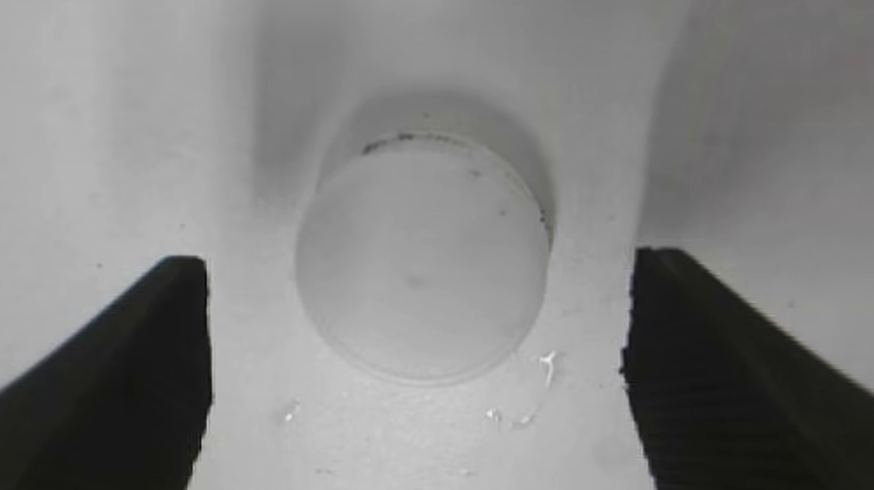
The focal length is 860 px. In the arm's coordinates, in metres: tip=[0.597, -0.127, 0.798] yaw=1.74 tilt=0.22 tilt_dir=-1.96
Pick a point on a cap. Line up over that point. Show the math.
Cap: pixel (422, 259)
Spot straight below the gripper: (445, 245)
Gap right in the picture ≈ -0.004 m
Gap up in the picture ≈ -0.003 m
Picture right, in the arm's axes = (cos(yaw), sin(yaw)) = (cos(1.74), sin(1.74)) = (-0.168, 0.986)
Picture up, in the arm's axes = (-sin(yaw), cos(yaw)) = (-0.986, -0.168)
Move = gap right · picture right + gap up · picture up = -0.004 · (-0.168, 0.986) + (-0.003) · (-0.986, -0.168) = (0.004, -0.003) m
Goal = tip + move = (0.597, -0.127) + (0.004, -0.003) = (0.601, -0.130) m
Distance to move = √(0.004² + (-0.003)²) = 0.005 m
Lined up already (within 0.02 m)? 0.005 < 0.02, so yes
